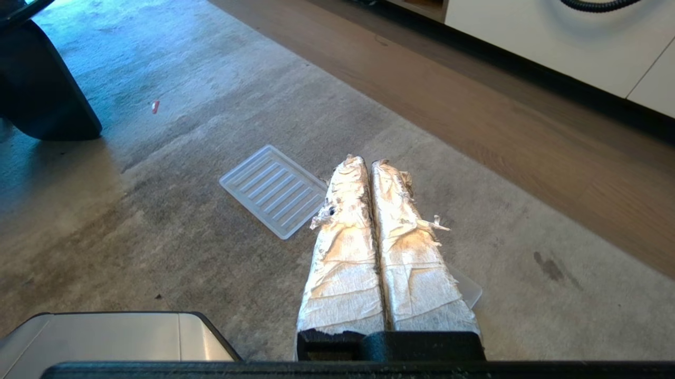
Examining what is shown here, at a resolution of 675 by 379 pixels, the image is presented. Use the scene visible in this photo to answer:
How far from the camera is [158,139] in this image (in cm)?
103.3

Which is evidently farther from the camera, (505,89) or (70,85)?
(505,89)

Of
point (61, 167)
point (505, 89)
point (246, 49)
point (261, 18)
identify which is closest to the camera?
point (61, 167)

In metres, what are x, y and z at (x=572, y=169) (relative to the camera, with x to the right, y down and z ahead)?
(0.639, -0.061, 0.907)

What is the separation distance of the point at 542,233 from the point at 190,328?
768mm

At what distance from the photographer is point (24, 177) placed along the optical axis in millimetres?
967

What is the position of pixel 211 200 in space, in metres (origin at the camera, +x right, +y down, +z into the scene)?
(-0.329, 0.023, 0.886)

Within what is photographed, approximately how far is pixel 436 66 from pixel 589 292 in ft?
2.764

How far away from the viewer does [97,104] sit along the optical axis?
114.8 cm

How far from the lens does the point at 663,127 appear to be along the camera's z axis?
98.7cm

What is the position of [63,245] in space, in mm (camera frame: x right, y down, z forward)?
(-672, 133, 827)

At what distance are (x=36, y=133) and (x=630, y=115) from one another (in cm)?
182.6

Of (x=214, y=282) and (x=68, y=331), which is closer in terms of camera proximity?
(x=68, y=331)

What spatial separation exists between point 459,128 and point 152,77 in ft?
3.560

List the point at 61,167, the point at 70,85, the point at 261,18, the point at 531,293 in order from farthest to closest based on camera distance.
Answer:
the point at 261,18 > the point at 61,167 > the point at 70,85 > the point at 531,293

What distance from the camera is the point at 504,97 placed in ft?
3.555

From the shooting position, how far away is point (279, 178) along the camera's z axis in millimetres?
918

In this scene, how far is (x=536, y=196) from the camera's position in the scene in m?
0.859

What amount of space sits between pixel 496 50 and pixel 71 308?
4.845 feet

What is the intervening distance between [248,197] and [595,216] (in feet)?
2.857

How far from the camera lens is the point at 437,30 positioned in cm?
133.8

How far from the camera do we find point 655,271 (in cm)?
73.2

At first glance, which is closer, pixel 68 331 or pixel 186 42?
pixel 68 331
